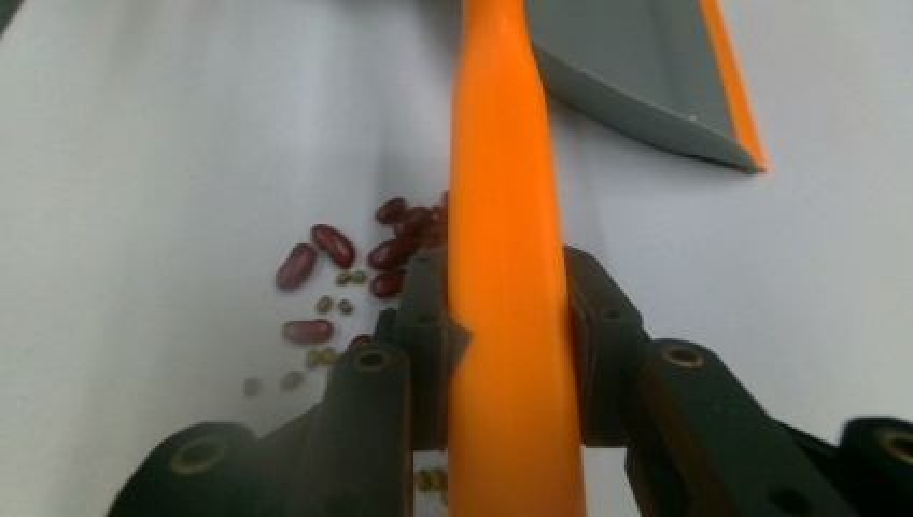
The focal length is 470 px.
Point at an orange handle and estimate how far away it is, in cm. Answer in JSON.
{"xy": [515, 423], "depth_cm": 7.3}
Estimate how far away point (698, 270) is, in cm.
17.3
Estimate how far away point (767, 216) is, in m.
0.190
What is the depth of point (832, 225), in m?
0.193
